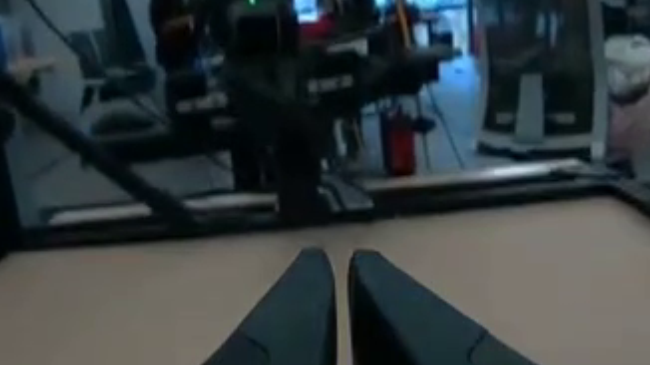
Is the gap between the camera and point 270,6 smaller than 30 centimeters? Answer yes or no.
No

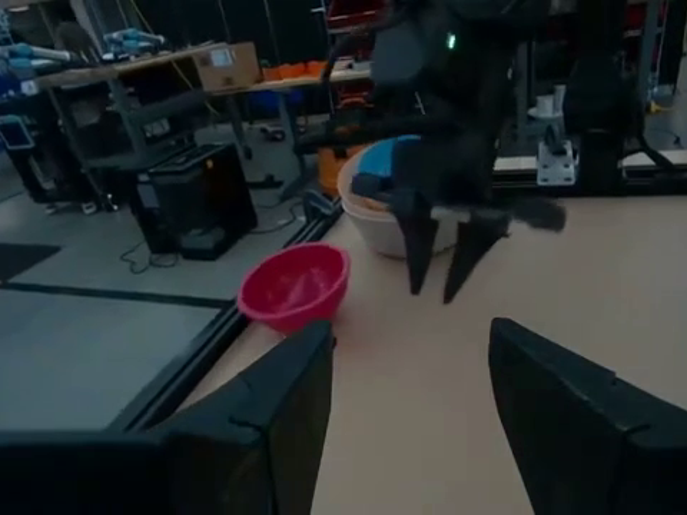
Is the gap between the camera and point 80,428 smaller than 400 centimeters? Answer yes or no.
Yes

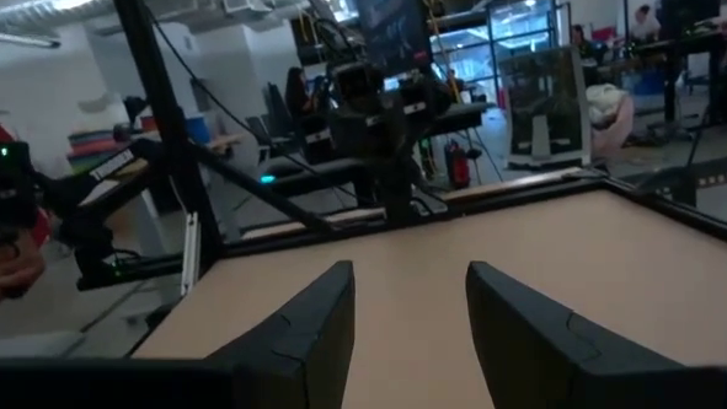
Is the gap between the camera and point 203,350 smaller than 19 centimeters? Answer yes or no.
No

